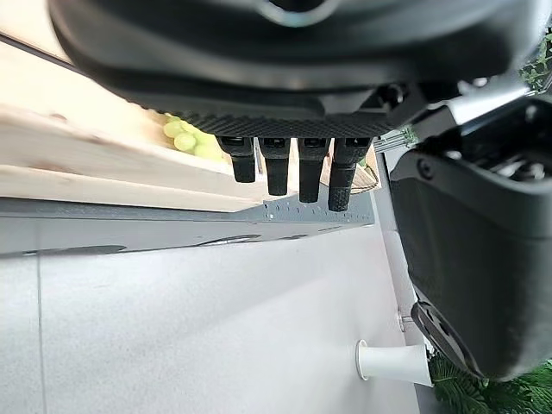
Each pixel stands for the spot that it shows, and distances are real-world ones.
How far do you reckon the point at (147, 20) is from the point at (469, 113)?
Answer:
62 millimetres.
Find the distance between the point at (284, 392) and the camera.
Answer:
1066 millimetres.
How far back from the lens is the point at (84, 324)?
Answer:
602 millimetres.
